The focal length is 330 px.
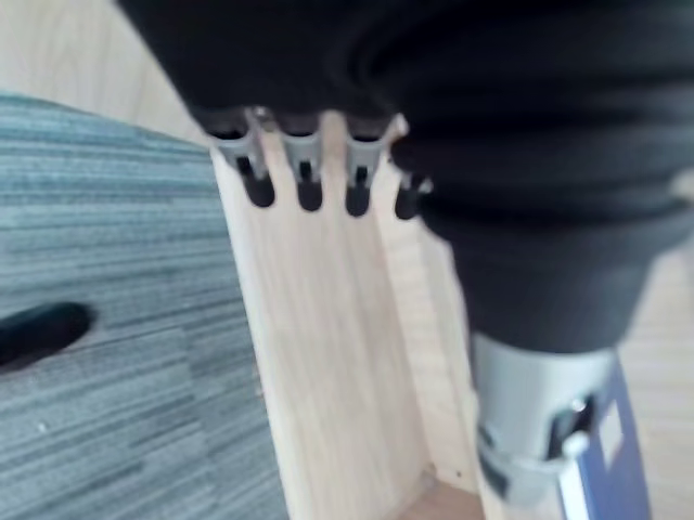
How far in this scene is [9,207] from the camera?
43.4 centimetres

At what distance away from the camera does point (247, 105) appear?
0.263 ft

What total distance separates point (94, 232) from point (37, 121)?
0.569ft

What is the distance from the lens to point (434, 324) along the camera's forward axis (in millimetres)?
713

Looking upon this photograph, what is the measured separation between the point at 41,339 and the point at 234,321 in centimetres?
25.9

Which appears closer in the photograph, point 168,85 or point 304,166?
point 304,166

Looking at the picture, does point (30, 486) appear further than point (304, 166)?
Yes

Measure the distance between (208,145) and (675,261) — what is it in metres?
0.713

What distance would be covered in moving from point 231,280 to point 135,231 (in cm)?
17.0

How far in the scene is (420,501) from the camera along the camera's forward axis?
27.61 inches

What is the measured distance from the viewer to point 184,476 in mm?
519

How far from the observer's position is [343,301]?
2.265ft

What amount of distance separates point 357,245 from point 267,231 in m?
0.216

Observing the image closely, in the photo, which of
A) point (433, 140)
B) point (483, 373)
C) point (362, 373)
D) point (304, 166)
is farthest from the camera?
point (362, 373)

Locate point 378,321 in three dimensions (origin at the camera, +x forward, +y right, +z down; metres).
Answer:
(0.747, 0.057, 0.115)

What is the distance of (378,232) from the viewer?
792mm

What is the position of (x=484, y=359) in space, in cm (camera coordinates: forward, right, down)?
(7.3, 2.9, 2.0)

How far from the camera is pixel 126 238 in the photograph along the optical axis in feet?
1.696

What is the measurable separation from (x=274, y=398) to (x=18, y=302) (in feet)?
1.272

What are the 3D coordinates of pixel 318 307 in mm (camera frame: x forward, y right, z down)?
(649, -72, 72)

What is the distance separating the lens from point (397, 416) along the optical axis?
736 millimetres

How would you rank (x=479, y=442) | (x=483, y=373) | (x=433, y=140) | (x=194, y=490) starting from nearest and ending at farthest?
(x=433, y=140), (x=483, y=373), (x=479, y=442), (x=194, y=490)

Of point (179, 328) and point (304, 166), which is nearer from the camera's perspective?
point (304, 166)
